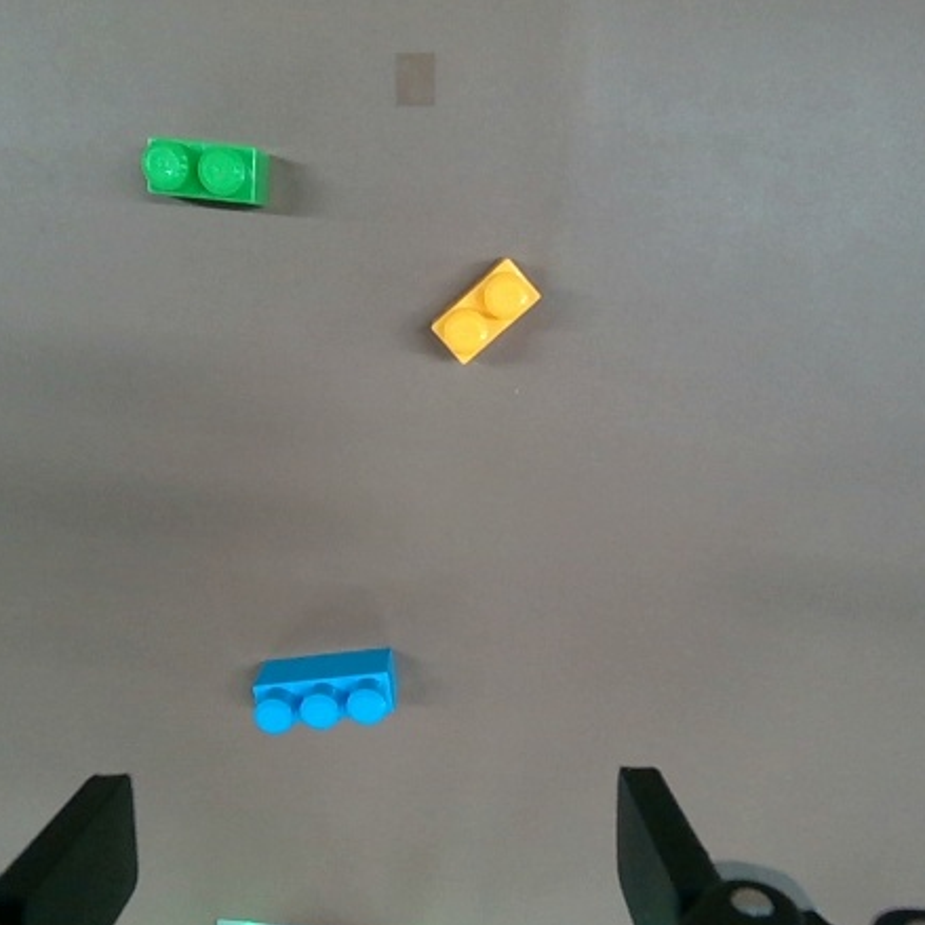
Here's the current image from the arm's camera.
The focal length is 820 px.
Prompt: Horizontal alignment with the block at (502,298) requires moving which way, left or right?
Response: Right, that's it.

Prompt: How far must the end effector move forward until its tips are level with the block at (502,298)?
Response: Approx. 335 mm.

